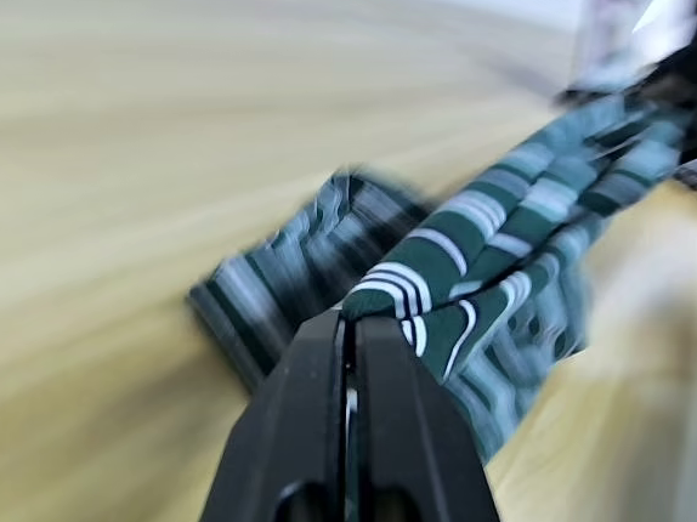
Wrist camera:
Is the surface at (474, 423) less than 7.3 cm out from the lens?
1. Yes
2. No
2
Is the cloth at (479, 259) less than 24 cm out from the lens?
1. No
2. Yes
2
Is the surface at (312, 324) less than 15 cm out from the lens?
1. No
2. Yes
2
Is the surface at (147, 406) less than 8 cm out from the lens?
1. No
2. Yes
1
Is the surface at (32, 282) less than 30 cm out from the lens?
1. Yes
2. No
1
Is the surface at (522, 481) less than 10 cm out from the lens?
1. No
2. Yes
1
